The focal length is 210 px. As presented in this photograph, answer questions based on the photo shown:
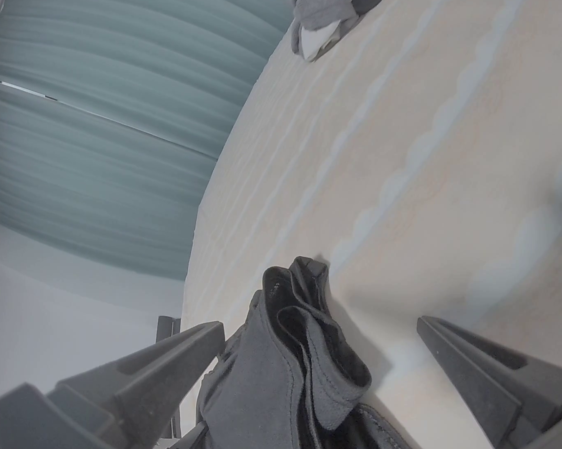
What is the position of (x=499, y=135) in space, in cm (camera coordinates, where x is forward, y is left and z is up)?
(6.2, -9.9, 4.1)

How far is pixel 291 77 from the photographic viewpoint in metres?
0.40

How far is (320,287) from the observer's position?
0.466ft

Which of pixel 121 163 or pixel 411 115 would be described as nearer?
pixel 411 115

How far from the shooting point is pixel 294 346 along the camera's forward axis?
0.12 m

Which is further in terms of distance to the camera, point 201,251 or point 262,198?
point 201,251

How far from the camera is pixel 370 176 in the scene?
0.437 ft

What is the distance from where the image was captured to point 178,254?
214.9 cm

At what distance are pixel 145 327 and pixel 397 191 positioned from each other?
114.24 inches

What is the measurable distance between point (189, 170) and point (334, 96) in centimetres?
162.3

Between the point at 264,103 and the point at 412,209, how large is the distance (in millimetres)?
566

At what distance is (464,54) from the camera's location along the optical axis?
77 mm

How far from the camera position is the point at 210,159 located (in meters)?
1.58

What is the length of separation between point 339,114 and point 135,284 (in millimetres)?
2677

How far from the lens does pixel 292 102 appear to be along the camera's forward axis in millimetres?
331

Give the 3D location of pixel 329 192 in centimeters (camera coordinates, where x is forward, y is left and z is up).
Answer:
(17.1, -4.0, 2.7)

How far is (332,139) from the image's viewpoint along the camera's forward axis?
0.617 feet

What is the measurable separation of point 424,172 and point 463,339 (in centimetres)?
8.5

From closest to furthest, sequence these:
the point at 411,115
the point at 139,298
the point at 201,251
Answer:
the point at 411,115, the point at 201,251, the point at 139,298

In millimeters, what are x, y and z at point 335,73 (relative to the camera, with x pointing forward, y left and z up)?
(221, -61, 186)

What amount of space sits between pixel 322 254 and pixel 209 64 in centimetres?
152.4

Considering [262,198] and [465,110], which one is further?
[262,198]

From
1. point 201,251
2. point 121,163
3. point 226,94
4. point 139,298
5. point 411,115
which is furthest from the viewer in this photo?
point 139,298
